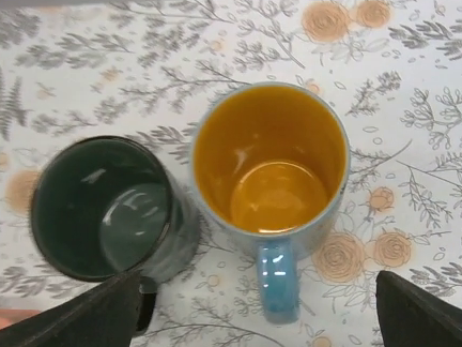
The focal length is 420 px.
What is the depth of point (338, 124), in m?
0.217
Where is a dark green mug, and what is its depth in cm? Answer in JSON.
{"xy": [111, 213], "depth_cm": 33.0}
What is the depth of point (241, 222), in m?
0.325
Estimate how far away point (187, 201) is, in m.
0.295
